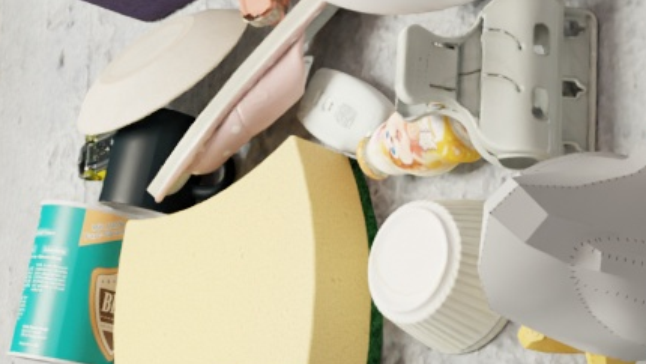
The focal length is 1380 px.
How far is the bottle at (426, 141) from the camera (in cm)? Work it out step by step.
Edge pixels: (355, 157), (477, 150)
Physical size ≈ 9.2 cm
Size in pixels = √((477 - 355)² + (157 - 150)²) = 122 px
Distance = focal length · physical size / size in pixels = 1380 · 9.2 / 122 = 104.1 cm
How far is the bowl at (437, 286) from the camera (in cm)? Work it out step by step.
Edge pixels: (444, 200), (444, 354)
Physical size ≈ 11.1 cm
Size in pixels = 354 - 200 = 154 px
Distance = focal length · physical size / size in pixels = 1380 · 11.1 / 154 = 99.5 cm
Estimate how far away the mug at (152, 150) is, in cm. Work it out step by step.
Edge pixels: (101, 179), (235, 179)
Physical size ≈ 12.2 cm
Size in pixels = 235 - 101 = 134 px
Distance = focal length · physical size / size in pixels = 1380 · 12.2 / 134 = 125.6 cm
